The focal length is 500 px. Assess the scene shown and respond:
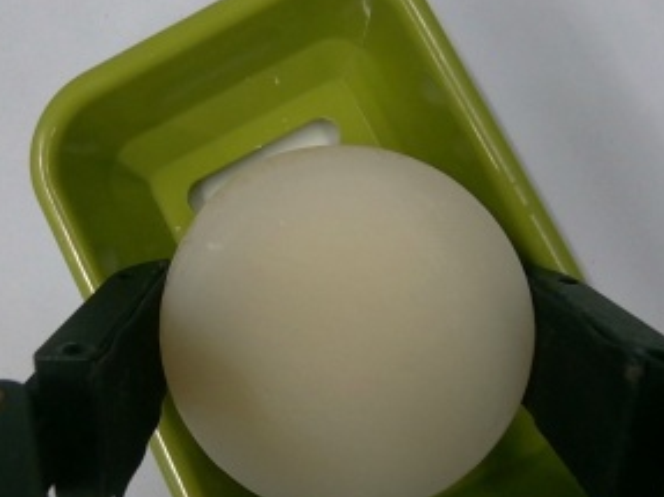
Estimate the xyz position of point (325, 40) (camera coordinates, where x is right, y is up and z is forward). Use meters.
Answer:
(-0.002, 0.050, 0.122)

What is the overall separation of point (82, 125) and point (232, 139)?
0.038m

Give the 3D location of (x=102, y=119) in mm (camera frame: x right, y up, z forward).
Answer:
(-52, 29, 110)

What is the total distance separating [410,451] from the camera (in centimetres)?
7.5

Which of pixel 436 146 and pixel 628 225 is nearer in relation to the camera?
pixel 436 146

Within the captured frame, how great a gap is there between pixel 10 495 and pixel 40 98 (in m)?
0.129

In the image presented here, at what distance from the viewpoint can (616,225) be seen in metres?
0.138

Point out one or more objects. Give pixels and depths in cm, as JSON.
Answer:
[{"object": "round cream soap", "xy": [348, 329], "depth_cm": 7.4}, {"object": "green soap dish", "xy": [102, 151], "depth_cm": 11.5}]

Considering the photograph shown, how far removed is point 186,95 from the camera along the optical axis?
0.387 feet

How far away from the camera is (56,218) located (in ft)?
0.335

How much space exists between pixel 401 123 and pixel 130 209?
0.227 feet

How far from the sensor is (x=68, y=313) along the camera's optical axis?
0.445ft

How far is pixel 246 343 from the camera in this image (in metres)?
0.074

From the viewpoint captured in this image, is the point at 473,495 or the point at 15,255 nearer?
the point at 473,495

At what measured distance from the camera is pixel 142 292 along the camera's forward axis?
79 millimetres

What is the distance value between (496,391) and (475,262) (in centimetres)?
2.0

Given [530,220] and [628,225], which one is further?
[628,225]

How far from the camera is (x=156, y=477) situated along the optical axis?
132mm
